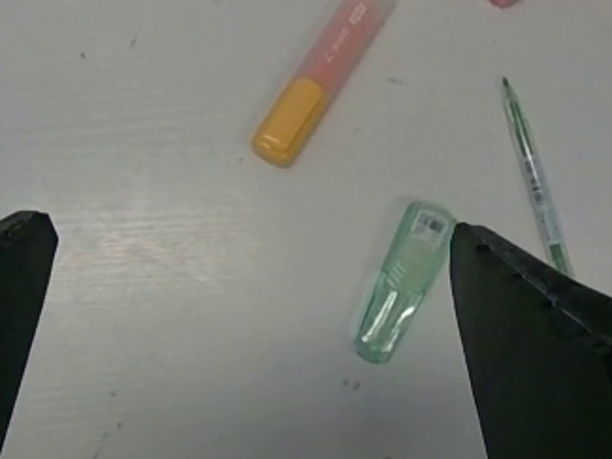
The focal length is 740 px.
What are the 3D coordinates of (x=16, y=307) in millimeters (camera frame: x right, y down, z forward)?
(-52, 14, 133)

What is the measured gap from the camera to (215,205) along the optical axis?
1.252 feet

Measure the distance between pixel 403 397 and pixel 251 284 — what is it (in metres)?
0.095

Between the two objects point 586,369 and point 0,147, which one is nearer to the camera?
point 586,369

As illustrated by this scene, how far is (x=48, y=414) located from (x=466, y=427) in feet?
0.676

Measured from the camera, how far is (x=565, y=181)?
15.75 inches

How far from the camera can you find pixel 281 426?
1.228ft

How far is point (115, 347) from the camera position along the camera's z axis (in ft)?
1.216

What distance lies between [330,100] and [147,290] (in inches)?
5.33

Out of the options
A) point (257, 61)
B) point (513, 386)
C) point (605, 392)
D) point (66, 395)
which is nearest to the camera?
point (605, 392)

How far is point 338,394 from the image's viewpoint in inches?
14.90

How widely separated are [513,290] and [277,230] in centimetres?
27.4

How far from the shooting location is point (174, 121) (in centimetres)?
38.4

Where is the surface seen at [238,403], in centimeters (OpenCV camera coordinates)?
(-3.4, 8.5, 37.3)

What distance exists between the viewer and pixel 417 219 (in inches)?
14.87

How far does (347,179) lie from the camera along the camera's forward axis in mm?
389

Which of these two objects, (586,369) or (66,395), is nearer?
(586,369)

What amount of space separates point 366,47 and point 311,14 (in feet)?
0.116

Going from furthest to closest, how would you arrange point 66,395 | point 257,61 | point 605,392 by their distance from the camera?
point 257,61, point 66,395, point 605,392

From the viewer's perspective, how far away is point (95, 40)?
15.15 inches

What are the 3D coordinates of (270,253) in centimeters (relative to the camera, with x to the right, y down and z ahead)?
(-1.9, 1.1, 38.2)

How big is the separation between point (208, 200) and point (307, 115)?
0.221ft
